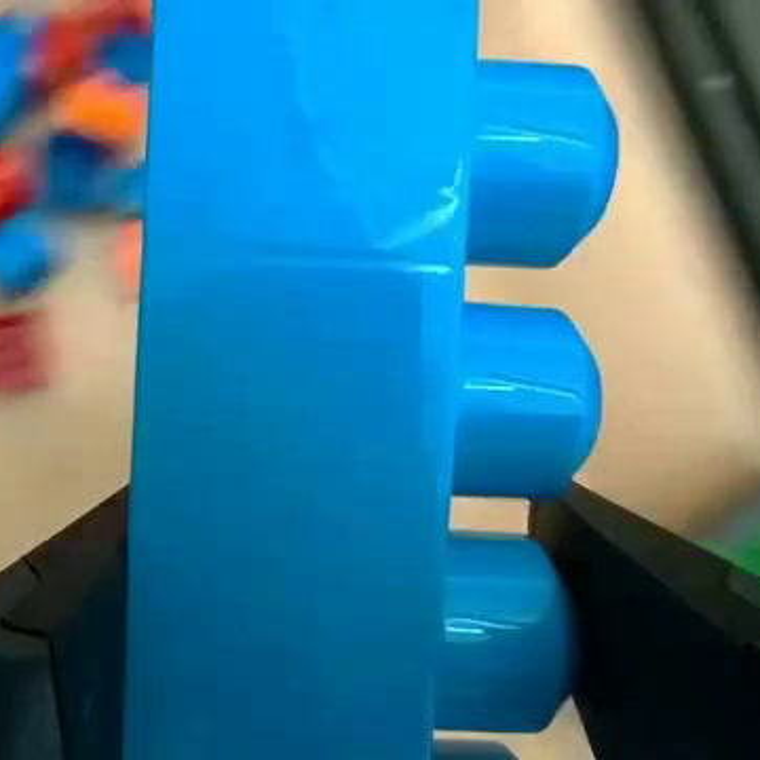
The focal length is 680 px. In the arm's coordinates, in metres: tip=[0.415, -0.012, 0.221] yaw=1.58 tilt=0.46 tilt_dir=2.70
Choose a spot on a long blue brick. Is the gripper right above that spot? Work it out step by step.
Long blue brick: at (307, 362)
Where the gripper would land: (354, 497)
Error right in the image ≈ -0.016 m
Error up in the image ≈ 0.019 m
Image right, in the arm's axes = (cos(yaw), sin(yaw)) = (cos(1.58), sin(1.58)) = (-0.009, 1.000)
Image up, in the arm's axes = (-sin(yaw), cos(yaw)) = (-1.000, -0.009)
Move = error right × image right + error up × image up = -0.016 × (-0.009, 1.000) + 0.019 × (-1.000, -0.009) = (-0.019, -0.016) m
Goal = tip + move = (0.415, -0.012) + (-0.019, -0.016) = (0.396, -0.028) m
Distance to move = √((-0.019)² + (-0.016)²) = 0.025 m
Lined up (within 0.02 m)? 0.025 ≥ 0.02, so no
